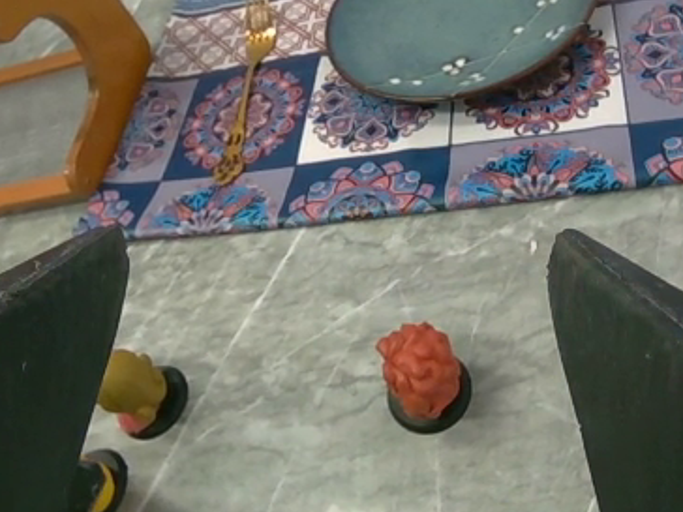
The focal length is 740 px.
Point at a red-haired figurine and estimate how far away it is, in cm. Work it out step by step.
Pixel: (428, 381)
Edge pixels: (388, 384), (465, 370)
Size in the image = √((465 - 388)² + (384 - 370)²) = 78 px
Actual size ≈ 4.0 cm
Distance from the camera = focal length · actual size / size in the image = 740 · 4.0 / 78 = 37.9 cm
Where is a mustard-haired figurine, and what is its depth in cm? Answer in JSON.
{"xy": [145, 392], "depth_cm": 42.6}
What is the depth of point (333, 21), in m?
0.596
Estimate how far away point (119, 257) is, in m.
0.148
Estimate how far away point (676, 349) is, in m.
0.088
